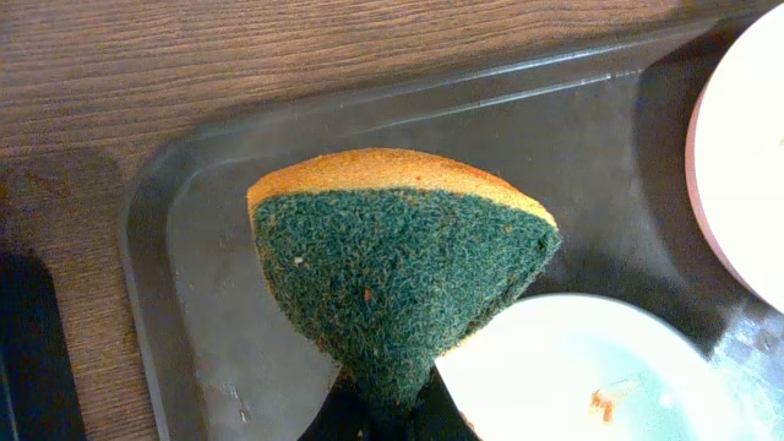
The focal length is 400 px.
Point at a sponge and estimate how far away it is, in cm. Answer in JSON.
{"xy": [407, 244], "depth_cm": 7.1}
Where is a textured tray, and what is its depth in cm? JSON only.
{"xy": [567, 121], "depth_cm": 21.9}
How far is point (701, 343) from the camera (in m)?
0.214
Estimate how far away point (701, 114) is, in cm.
22.2
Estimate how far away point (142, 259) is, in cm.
18.8
